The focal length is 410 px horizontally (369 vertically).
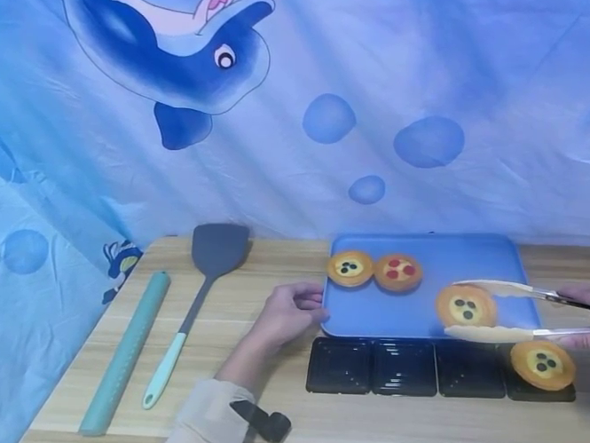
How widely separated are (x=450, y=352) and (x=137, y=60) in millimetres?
545

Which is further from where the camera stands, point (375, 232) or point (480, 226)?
point (375, 232)

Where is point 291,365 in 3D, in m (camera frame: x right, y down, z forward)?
(-0.002, 0.210, 0.542)

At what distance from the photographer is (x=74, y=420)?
528 millimetres

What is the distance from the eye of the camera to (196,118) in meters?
0.563

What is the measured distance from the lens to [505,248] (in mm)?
629

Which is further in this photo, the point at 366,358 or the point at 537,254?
the point at 537,254

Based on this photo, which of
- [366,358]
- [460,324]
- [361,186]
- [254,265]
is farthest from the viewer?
[254,265]

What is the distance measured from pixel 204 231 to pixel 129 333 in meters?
0.202

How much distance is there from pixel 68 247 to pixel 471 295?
0.527 meters

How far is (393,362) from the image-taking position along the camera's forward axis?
0.516 meters

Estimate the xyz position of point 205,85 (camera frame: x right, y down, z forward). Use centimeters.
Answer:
(-10.0, -17.5, 51.0)

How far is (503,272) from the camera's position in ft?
1.951

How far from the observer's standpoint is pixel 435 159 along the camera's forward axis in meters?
0.535

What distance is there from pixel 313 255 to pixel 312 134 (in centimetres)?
24.6

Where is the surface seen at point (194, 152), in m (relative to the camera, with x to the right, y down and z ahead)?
(-0.136, -0.107, 0.612)

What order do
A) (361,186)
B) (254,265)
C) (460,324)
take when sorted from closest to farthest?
(460,324) < (361,186) < (254,265)

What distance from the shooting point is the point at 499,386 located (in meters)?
0.468

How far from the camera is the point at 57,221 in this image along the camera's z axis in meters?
0.598

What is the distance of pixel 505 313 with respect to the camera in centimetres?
54.7

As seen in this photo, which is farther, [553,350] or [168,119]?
[168,119]

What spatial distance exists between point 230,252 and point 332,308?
7.99 inches

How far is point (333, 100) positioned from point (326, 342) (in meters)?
0.348
